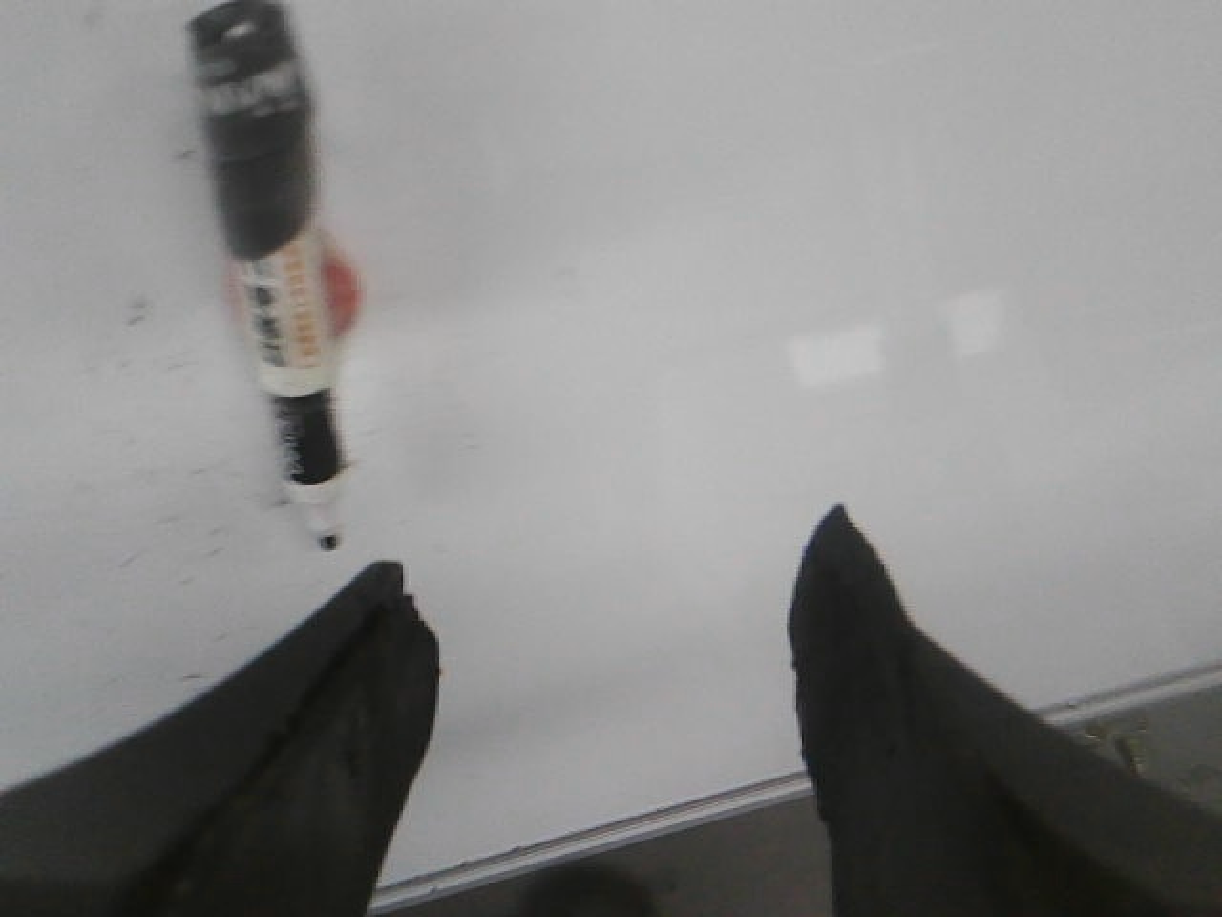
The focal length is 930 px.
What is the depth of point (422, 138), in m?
0.214
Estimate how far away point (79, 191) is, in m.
0.209
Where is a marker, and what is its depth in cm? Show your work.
Pixel: (256, 109)
Endpoints: (236, 283), (322, 267)
Size in pixels = √((322 − 236)² + (283 − 267)²) = 87 px
Actual size ≈ 1.8 cm
Depth = focal length × actual size ÷ size in pixels = 930 × 1.8 ÷ 87 = 19.2 cm
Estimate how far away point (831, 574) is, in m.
0.109
